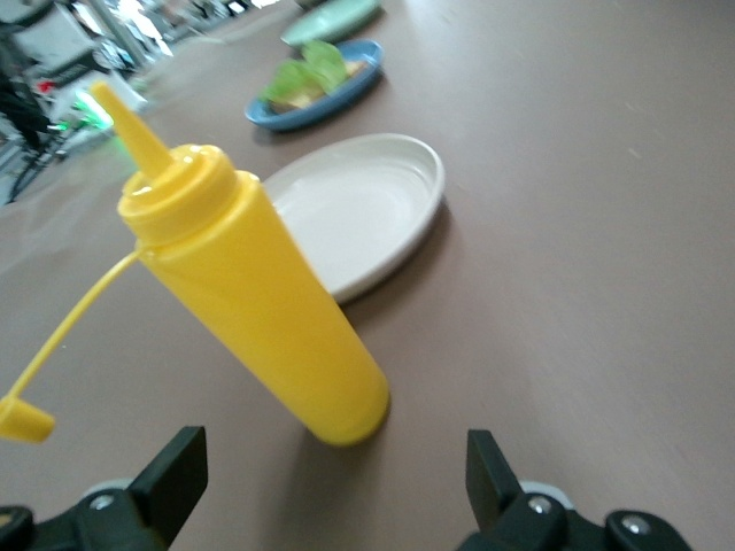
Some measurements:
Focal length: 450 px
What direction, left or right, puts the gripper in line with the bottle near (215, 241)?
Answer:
Left, I think.
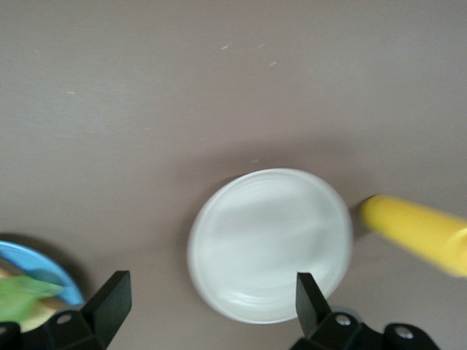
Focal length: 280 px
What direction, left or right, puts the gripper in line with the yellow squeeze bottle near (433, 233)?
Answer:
Right, I think.
